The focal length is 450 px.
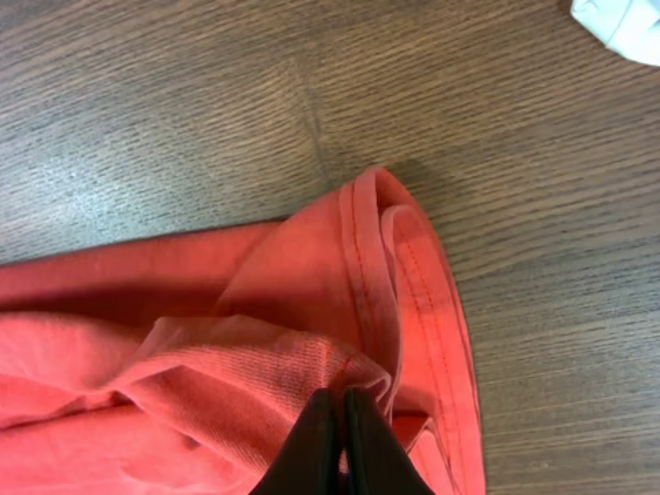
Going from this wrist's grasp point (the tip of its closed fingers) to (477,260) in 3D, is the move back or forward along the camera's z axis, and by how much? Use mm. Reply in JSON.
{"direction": "forward", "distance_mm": 79}

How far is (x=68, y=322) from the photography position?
0.654 feet

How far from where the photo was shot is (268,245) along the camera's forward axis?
174 millimetres

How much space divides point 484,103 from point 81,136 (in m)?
0.161

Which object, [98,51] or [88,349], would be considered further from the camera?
[88,349]

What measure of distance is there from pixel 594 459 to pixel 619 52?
0.539 ft

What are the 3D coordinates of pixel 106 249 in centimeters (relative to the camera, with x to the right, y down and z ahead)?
(-9.7, 0.1, 19.8)

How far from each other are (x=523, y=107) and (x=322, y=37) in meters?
0.077

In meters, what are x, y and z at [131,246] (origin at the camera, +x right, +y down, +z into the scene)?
(-0.085, 0.000, 0.196)

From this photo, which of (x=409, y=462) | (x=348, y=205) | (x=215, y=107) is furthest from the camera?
(x=215, y=107)

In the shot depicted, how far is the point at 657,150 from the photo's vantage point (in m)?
0.153

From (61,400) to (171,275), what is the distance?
0.090 metres

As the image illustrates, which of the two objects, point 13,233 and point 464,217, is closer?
point 464,217

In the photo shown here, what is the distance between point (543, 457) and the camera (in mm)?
191

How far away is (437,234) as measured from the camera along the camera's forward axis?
6.82 inches

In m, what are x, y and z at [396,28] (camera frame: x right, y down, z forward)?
(0.024, -0.078, 0.157)

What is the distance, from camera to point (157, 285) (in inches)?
7.69

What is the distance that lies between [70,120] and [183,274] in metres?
0.078

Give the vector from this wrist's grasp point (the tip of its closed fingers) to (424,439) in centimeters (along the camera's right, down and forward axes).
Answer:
(3.6, 4.7, 9.3)

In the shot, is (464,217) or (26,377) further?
(26,377)

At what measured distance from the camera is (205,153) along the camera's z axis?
0.592ft

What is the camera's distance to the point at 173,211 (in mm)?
189

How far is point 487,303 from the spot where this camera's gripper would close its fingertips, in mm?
102

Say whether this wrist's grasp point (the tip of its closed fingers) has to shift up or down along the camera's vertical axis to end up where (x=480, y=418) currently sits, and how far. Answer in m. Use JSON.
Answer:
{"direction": "down", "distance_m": 0.039}

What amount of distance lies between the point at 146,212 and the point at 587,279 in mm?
181

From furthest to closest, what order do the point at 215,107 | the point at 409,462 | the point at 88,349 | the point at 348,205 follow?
the point at 88,349
the point at 215,107
the point at 348,205
the point at 409,462

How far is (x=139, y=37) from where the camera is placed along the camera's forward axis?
0.173m
